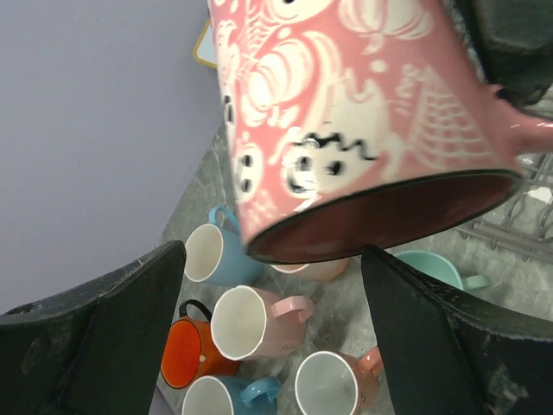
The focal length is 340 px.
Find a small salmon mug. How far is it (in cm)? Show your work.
Pixel: (256, 323)
Edge pixels: (213, 318), (304, 334)
Size in the image = √((304 − 213)² + (334 − 318)²) = 92 px
Actual size ≈ 11.7 cm
Distance from the camera = focal length × actual size / size in the image = 340 × 11.7 / 92 = 43.2 cm
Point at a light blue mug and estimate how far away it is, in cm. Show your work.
Pixel: (213, 395)
Edge pixels: (186, 395), (276, 395)
Size in the image = 276 − 186 = 90 px
Actual size ≈ 11.2 cm
Distance from the camera = focal length × actual size / size in the image = 340 × 11.2 / 90 = 42.3 cm
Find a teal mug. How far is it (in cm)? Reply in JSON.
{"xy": [429, 263], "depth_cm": 35.3}
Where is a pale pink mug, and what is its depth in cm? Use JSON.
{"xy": [369, 137], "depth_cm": 7.7}
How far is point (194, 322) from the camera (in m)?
0.473
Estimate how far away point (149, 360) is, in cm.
11.5
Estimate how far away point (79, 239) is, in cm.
62.0
